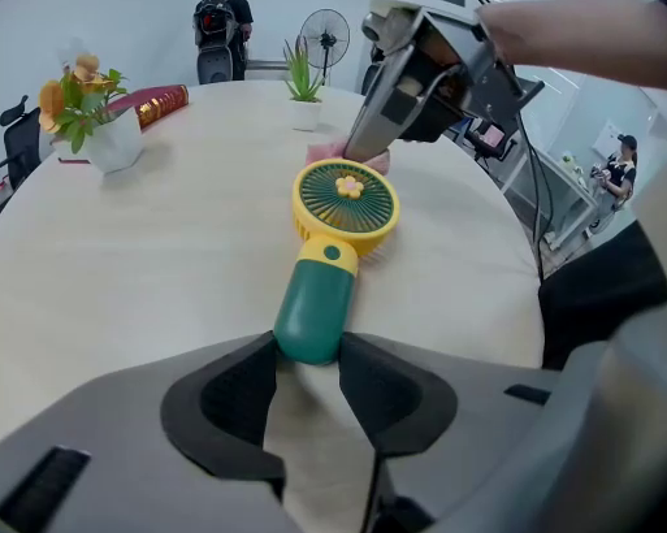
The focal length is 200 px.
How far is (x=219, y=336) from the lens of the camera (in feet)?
0.356

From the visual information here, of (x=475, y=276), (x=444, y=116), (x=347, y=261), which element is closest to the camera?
(x=347, y=261)

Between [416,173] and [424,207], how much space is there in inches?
3.08

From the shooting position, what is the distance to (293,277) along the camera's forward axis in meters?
0.112

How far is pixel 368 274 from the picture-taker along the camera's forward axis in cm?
15.5

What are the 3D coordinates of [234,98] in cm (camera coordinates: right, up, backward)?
(-23.0, 40.5, -33.6)

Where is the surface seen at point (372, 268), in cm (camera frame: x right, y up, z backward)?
(3.1, -0.2, -15.9)

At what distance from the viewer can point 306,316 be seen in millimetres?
104

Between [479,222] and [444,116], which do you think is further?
[479,222]

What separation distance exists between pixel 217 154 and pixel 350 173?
0.187 meters

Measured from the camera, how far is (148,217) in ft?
0.438

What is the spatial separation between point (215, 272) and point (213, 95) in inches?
21.31

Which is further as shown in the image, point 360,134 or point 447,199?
point 447,199

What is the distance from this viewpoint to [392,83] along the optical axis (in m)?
0.100

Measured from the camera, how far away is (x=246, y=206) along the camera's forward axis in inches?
6.43

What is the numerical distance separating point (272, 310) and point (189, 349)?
59 mm

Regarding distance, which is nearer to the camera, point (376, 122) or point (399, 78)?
point (399, 78)

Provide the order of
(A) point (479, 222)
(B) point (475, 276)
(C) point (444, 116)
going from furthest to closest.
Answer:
(A) point (479, 222) > (B) point (475, 276) > (C) point (444, 116)

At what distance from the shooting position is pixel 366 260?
0.527 feet

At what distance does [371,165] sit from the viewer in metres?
0.157

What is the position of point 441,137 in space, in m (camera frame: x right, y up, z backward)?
(0.278, 0.308, -0.404)

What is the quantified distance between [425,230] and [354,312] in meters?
0.123

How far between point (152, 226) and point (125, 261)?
0.040m
